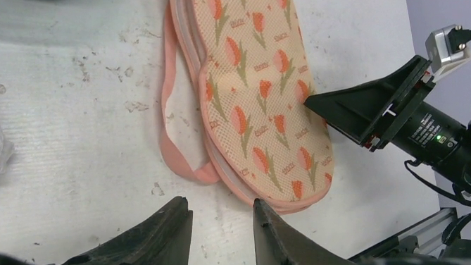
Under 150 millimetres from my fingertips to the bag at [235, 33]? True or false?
False.

